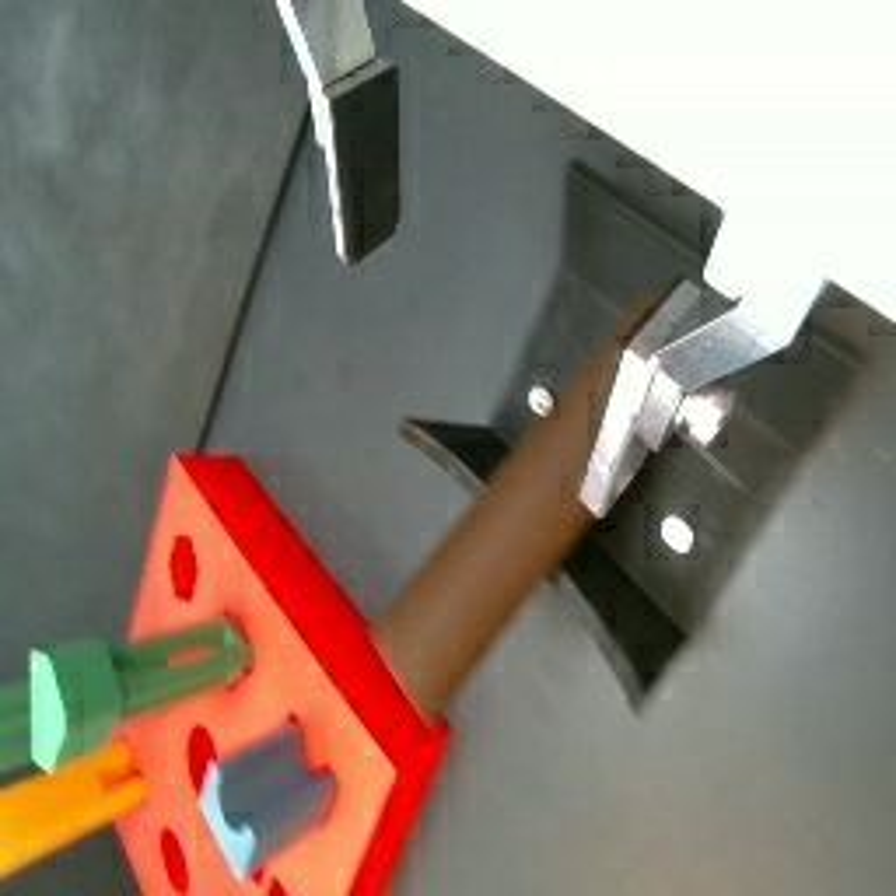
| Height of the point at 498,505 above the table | 80mm. |
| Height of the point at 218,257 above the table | 25mm. |
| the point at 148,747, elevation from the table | 49mm. |
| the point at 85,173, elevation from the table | 93mm. |
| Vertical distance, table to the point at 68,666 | 142mm. |
